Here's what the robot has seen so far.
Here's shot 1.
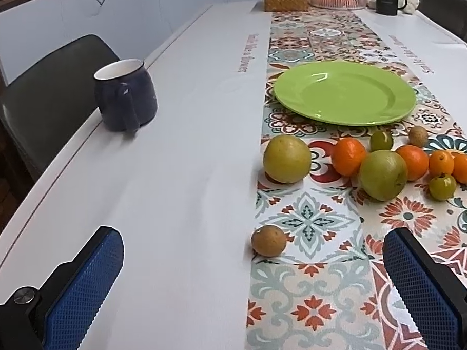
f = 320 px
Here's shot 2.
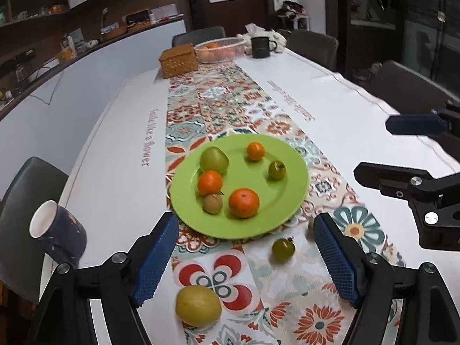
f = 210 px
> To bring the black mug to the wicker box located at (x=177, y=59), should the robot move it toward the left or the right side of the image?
left
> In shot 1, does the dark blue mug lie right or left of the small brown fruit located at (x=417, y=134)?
left
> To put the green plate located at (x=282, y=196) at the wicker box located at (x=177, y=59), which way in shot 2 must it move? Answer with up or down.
up
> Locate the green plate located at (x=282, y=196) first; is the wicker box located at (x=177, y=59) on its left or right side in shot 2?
left
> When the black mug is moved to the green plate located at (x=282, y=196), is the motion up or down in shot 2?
down
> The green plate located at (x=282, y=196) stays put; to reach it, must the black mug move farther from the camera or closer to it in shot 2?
closer
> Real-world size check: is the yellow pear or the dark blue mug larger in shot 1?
dark blue mug
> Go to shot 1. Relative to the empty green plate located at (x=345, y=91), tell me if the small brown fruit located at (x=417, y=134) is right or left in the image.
right
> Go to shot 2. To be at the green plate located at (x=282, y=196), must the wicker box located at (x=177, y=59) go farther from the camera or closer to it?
closer
